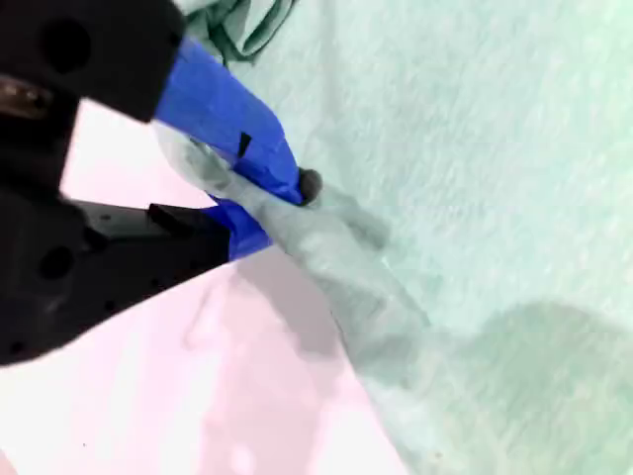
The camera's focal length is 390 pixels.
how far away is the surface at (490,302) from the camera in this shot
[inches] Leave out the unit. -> 4.5
